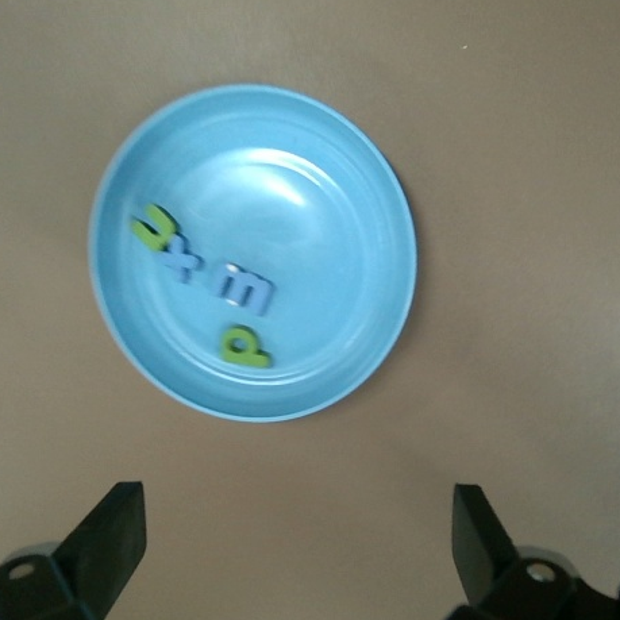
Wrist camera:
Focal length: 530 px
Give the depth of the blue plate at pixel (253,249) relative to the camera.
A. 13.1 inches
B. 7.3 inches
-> A
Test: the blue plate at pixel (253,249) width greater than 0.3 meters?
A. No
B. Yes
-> A
